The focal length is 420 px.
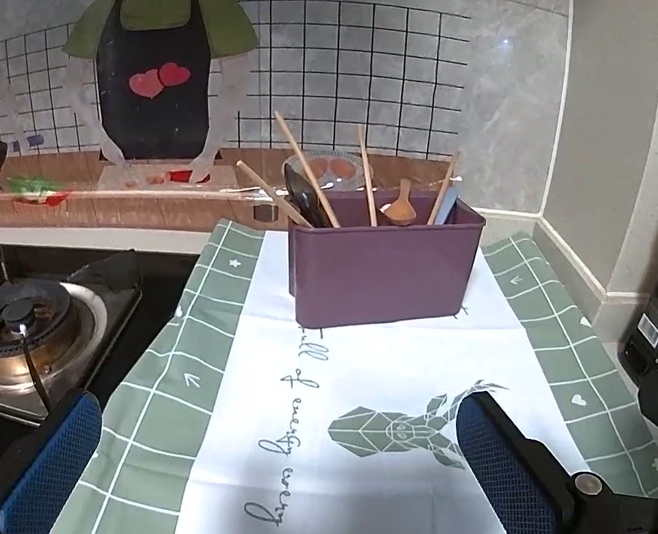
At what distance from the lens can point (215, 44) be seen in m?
0.45

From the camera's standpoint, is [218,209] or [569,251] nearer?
[569,251]

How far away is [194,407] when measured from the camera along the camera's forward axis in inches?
11.82

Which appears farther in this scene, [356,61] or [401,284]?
[356,61]

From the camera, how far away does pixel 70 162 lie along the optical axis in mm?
526

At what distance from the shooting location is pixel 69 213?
553mm

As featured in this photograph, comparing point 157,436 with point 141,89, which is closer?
point 157,436

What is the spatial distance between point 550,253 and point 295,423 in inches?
15.93

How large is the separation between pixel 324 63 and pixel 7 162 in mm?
518

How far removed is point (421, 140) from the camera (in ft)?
1.69

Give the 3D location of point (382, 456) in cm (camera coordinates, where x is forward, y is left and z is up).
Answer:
(28.3, -4.1, -13.7)

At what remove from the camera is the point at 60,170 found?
0.53 meters

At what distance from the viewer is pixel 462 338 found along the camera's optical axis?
406 millimetres

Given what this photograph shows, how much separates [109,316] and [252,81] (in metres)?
0.32

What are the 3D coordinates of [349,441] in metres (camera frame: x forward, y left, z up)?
(0.294, -0.017, -0.129)

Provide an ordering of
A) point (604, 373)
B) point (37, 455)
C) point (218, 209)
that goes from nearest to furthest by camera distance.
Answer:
point (37, 455) < point (604, 373) < point (218, 209)

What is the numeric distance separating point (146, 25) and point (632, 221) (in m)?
0.60

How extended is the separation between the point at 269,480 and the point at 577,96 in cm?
54.1

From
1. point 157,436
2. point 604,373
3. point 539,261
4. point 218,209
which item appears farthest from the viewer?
point 218,209

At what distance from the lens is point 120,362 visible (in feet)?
1.09

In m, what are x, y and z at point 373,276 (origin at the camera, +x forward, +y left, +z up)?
(0.382, -0.040, -0.009)

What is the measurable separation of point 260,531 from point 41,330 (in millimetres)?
260

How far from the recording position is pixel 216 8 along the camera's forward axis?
429 mm
